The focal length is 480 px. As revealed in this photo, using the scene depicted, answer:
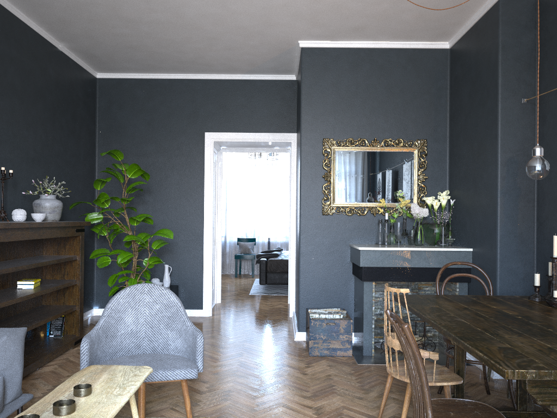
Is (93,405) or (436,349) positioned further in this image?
(436,349)

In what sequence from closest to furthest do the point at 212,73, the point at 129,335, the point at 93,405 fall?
the point at 93,405, the point at 129,335, the point at 212,73

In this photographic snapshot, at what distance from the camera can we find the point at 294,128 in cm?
600

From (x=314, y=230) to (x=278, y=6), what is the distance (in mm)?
2100

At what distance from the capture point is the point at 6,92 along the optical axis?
4.04 metres

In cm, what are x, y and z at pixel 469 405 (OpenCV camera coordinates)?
(84, 83, 213)

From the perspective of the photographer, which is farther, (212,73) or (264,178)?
(264,178)

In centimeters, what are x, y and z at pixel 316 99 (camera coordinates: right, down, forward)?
(39, -118, 487)

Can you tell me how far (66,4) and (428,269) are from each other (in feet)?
12.6

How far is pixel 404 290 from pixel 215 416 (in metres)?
1.40

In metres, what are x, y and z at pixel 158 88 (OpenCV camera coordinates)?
(-1.50, -1.60, 6.01)

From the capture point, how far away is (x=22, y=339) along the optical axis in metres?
2.65

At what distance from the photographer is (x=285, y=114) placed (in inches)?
236

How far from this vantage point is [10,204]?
13.5 feet

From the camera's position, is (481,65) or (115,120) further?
(115,120)

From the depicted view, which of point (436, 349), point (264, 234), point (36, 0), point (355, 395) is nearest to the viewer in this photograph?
point (355, 395)

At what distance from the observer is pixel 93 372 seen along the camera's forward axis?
2.07 m

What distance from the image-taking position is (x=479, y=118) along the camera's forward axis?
162 inches

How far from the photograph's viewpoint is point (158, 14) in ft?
13.9

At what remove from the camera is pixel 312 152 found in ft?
16.0

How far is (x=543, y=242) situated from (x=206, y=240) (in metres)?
3.70

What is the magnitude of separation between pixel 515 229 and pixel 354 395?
1790 millimetres

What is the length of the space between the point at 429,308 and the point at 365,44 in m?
3.12
